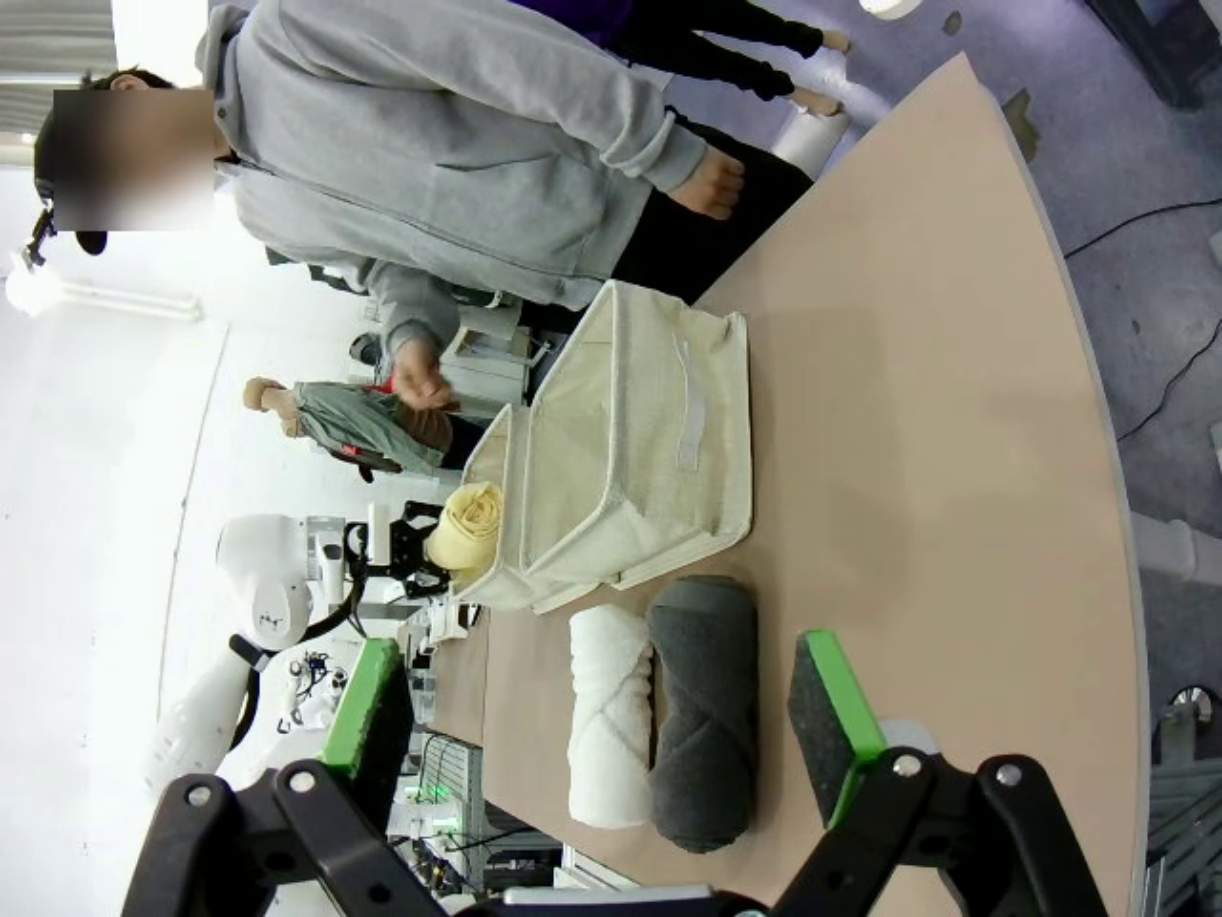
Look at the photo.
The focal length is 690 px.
how far and which way, in camera directions (left/right, up/down, forward/back), is the dark grey towel at pixel (701, 619) from the white towel at pixel (613, 717)?
A: right: 7 centimeters, up: 12 centimeters, back: 11 centimeters
B: left: 7 centimeters, up: 12 centimeters, back: 11 centimeters
C: left: 7 centimeters, down: 12 centimeters, back: 11 centimeters
D: right: 7 centimeters, down: 12 centimeters, back: 11 centimeters
A
In this gripper camera view, is the white towel at pixel (613, 717) too wide to fit between fingers that open to 6 centimeters?
A: Yes
B: No
A
Is the dark grey towel at pixel (701, 619) too wide to fit in a gripper that opens to 16 centimeters?
A: No
B: Yes
A
